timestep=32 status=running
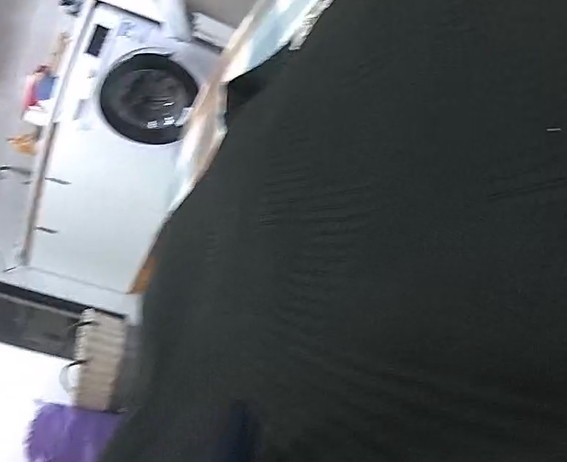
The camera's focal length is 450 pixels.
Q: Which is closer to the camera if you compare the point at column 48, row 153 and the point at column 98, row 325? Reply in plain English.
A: The point at column 98, row 325, by the look of it.
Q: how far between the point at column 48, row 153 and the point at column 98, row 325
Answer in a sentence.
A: They're about 1.31 metres apart.
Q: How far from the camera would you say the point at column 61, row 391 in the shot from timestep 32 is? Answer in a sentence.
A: It's 1.81 metres away.
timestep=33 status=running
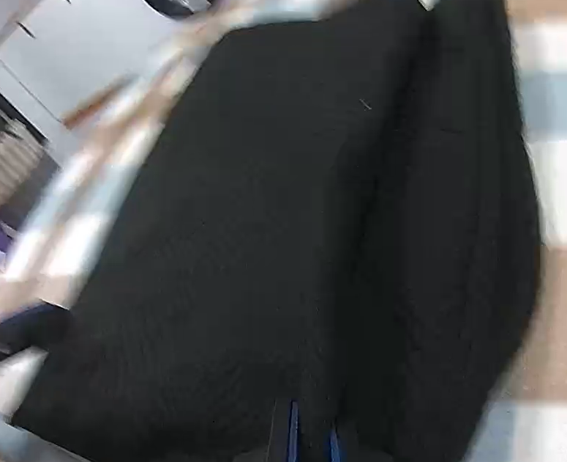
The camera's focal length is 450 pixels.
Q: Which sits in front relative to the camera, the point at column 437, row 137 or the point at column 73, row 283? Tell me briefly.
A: Going with the point at column 437, row 137.
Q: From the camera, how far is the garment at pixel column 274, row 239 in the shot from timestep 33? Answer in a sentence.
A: I'd say 0.20 metres.
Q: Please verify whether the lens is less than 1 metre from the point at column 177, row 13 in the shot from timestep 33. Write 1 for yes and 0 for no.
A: 0
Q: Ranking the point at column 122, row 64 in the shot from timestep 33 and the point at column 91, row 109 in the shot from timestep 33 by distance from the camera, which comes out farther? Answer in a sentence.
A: The point at column 91, row 109 in the shot from timestep 33 lies farther out.
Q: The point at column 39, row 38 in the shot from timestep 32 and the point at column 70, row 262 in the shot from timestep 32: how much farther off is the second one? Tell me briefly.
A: 0.67 metres.
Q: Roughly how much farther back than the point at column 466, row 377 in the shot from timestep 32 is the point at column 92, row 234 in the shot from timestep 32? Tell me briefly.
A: Just about 2.76 metres.
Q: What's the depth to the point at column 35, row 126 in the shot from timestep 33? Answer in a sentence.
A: The point at column 35, row 126 in the shot from timestep 33 sits about 3.05 metres away.
